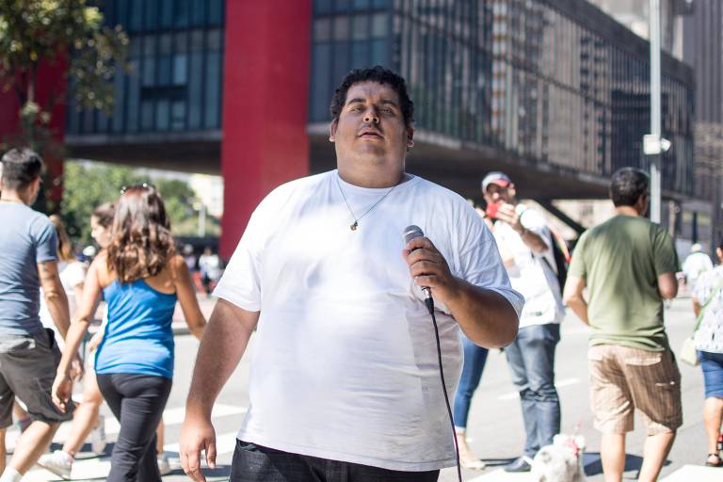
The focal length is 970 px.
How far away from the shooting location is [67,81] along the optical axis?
36.2 metres

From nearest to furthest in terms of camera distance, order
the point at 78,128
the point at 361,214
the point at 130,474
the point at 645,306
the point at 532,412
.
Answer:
the point at 361,214, the point at 130,474, the point at 645,306, the point at 532,412, the point at 78,128

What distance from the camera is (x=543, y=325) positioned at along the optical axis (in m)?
6.39

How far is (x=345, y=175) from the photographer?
2801mm

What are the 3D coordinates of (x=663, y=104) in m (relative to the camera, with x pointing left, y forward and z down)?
(-19.32, 62.19, -8.77)

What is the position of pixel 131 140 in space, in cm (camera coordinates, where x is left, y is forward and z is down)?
(923, 3894, -402)

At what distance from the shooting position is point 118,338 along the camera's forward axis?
4656 mm

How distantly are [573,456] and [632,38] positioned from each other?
2269 inches

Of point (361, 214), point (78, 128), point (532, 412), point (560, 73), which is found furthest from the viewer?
point (560, 73)

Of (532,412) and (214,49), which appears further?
(214,49)

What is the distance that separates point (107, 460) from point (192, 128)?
104 feet

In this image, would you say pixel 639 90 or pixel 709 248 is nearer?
pixel 639 90

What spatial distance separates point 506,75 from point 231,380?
35.2 metres

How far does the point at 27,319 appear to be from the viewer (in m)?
5.03

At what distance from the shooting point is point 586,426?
854 cm

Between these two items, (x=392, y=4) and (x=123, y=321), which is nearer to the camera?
(x=123, y=321)

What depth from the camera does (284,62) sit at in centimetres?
3331

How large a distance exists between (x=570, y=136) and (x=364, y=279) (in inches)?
1998

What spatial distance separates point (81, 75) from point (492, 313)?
2324 cm

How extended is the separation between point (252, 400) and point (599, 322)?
3.17 meters

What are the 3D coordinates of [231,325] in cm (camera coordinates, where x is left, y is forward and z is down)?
(37, 275, 24)

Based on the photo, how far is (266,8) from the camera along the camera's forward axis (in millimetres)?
32438

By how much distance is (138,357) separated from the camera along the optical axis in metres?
4.57
